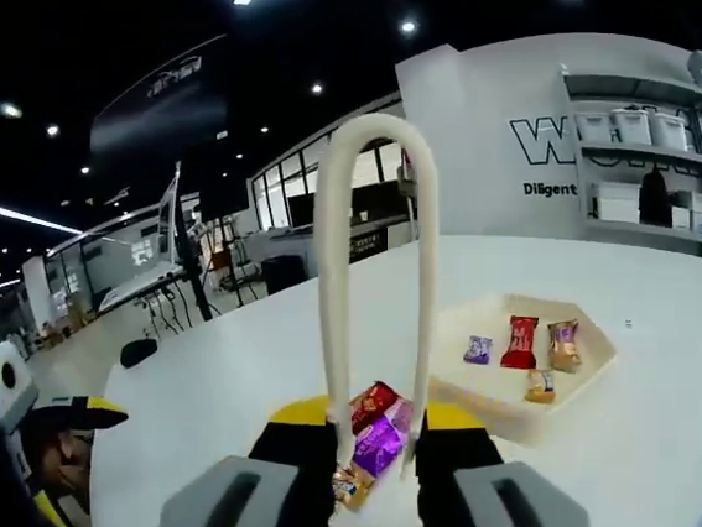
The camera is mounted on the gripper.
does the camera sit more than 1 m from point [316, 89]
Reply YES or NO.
YES
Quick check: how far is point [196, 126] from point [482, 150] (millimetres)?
2365
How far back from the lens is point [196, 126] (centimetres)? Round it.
52
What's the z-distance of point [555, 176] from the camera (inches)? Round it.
65
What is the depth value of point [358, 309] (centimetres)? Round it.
44
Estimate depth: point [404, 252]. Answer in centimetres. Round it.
82
